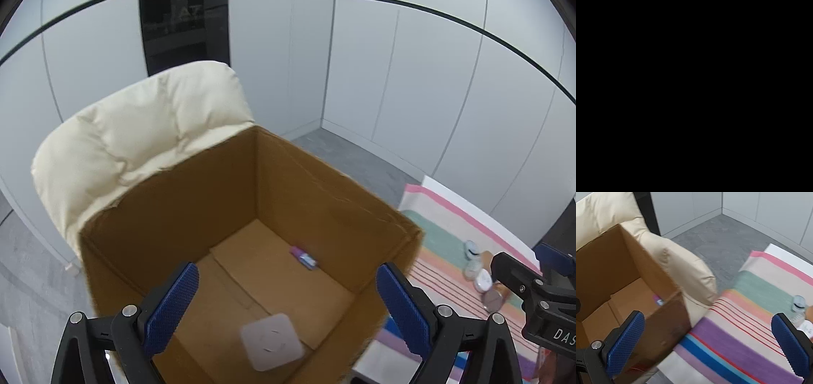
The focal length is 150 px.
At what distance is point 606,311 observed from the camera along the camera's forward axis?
436 millimetres

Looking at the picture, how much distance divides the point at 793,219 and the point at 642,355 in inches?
49.65

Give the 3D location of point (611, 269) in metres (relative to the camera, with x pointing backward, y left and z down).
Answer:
(-0.406, 0.249, -0.047)

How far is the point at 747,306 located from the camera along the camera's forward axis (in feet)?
1.217

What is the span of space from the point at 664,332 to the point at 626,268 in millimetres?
277

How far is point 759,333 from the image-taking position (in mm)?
327

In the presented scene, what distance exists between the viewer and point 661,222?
1.139m

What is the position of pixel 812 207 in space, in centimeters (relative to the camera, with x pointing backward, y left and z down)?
(-71.1, -82.4, -54.2)

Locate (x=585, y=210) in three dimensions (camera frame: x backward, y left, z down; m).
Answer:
(-0.405, 0.418, -0.268)

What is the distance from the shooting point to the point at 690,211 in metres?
1.246

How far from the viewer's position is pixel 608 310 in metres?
0.437

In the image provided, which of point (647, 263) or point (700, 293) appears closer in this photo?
point (647, 263)

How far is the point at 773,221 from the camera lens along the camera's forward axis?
1080 millimetres

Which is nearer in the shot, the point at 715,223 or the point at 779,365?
the point at 779,365

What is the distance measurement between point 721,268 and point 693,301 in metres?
0.672

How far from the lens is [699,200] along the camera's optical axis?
48.25 inches

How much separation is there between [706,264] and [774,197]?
2.540ft

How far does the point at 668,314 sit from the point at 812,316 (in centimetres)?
35.5

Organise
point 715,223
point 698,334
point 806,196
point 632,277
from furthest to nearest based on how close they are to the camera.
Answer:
point 715,223 → point 806,196 → point 632,277 → point 698,334

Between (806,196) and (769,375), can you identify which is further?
(806,196)

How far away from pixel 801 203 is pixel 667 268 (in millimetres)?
1045

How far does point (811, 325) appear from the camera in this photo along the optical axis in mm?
295

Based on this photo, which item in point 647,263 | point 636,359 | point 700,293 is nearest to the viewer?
point 636,359
